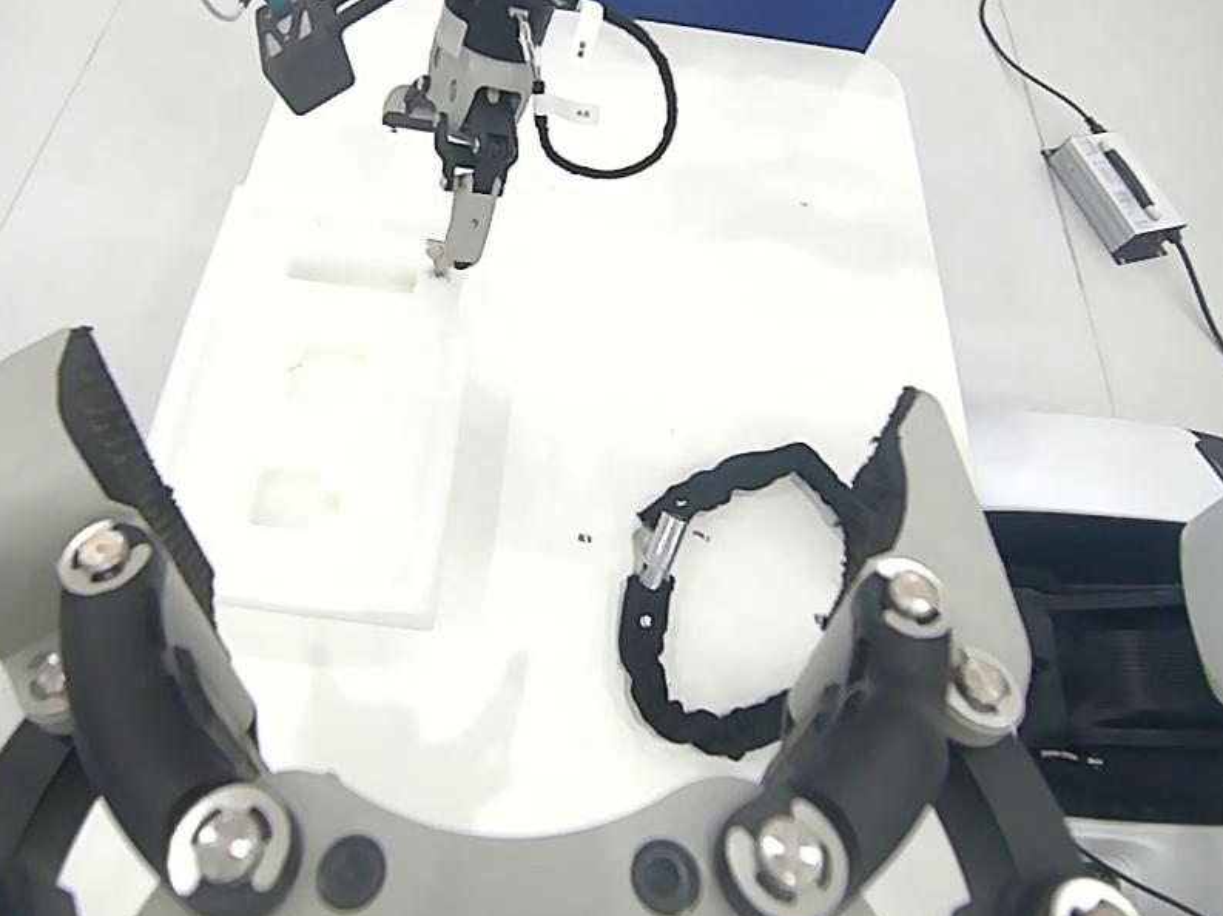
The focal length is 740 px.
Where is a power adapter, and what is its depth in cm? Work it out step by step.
Position in the image: (1134, 221)
Opposite edges: (1075, 136), (1159, 254)
Apparent size = √((1159 − 1075)² + (254 − 136)²) = 145 px
Real size ≈ 28.7 cm
Depth = focal length × real size ÷ apparent size = 740 × 28.7 ÷ 145 = 146.5 cm
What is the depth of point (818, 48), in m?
0.742
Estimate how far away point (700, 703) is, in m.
0.458
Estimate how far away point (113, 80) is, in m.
1.463
